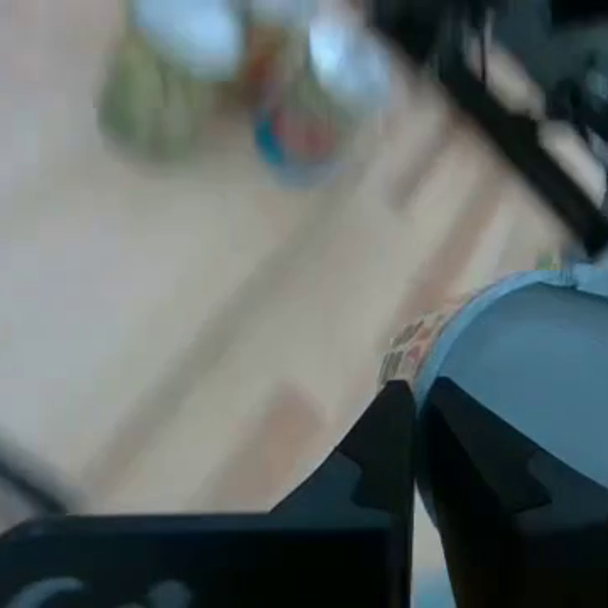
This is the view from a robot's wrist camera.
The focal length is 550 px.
**After a horizontal flip of the image, would the silvery lid @ [191, 27] sit on the left side of the blue-lidded can @ [326, 93]?**
no

**Which of the blue-lidded can @ [326, 93] or the silvery lid @ [191, 27] would come nearer the other if slid rightward in the camera's view?**
the silvery lid

